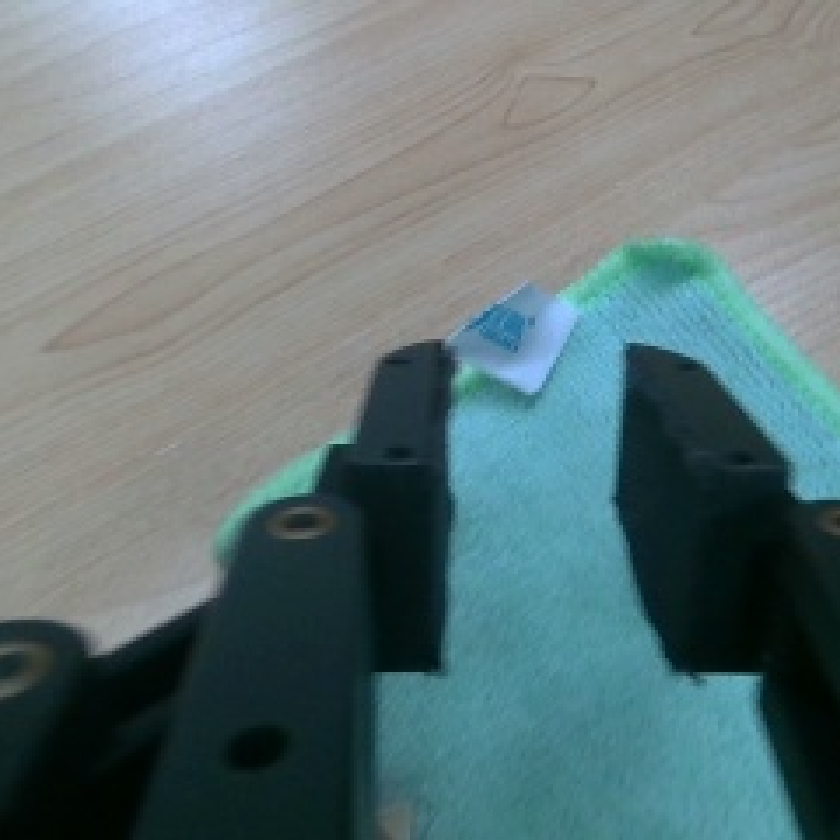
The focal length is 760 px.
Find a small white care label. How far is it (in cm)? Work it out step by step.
Pixel: (509, 341)
Edges: (482, 315), (557, 353)
Size in the image = sqrt((557 - 482)^2 + (353 - 315)^2) = 84 px
Real size: about 1.9 cm
Depth = focal length * real size / size in the image = 760 * 1.9 / 84 = 17.2 cm
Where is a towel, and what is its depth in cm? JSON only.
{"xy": [551, 743], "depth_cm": 13.8}
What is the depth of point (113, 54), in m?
0.204
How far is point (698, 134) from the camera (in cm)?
20.4
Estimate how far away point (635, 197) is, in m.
0.194
